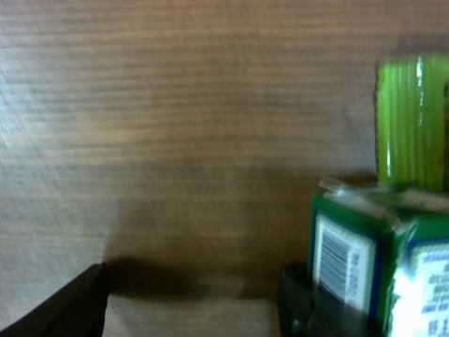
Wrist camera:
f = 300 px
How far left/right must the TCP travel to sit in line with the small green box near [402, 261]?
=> 4.3 centimeters to the right, approximately.
